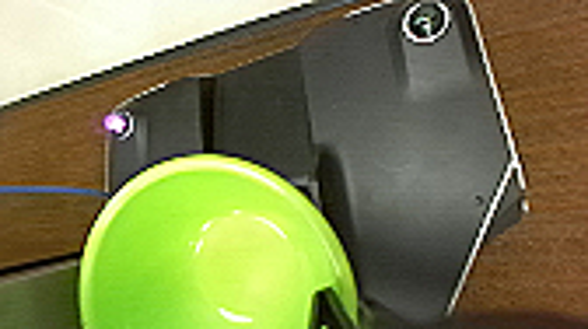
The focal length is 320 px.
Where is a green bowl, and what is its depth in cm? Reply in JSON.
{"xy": [215, 250], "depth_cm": 17.6}
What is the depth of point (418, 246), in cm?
36.4
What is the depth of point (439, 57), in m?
0.393
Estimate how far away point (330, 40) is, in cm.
45.5
